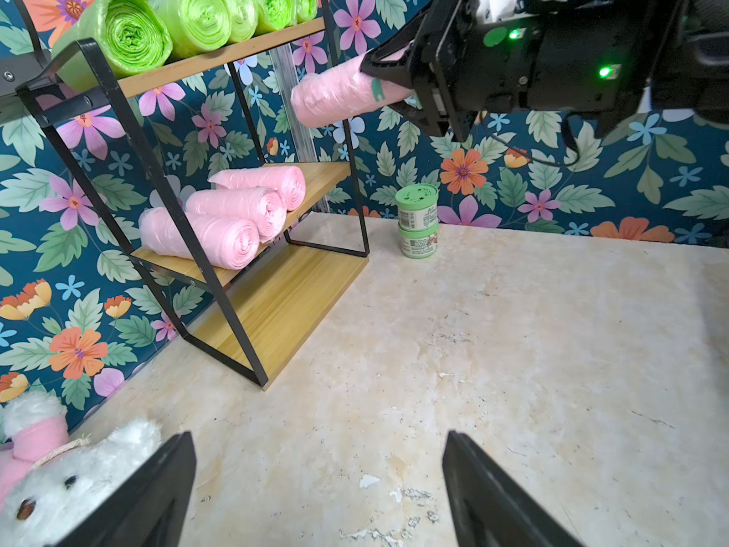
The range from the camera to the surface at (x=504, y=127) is 22.6in.
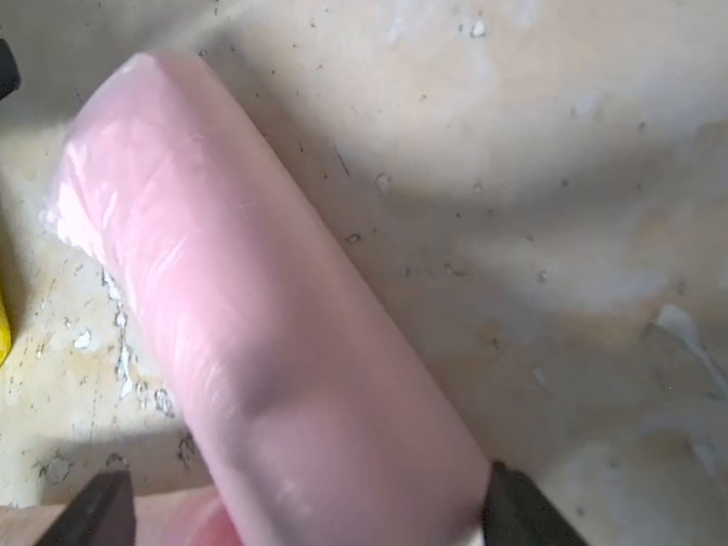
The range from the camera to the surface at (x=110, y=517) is 3.7in.
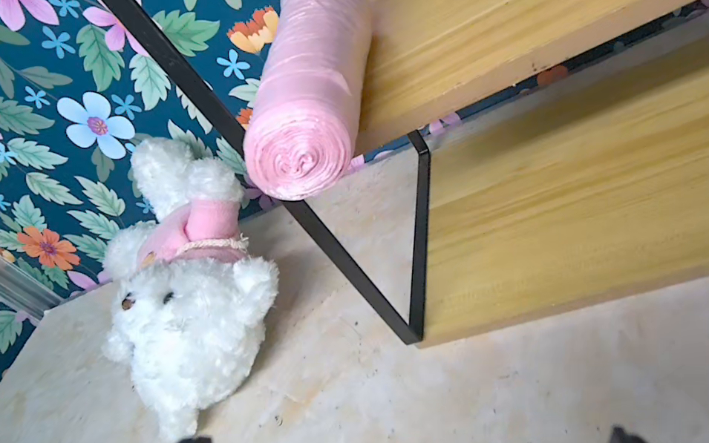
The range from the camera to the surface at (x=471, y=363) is 13.2in.
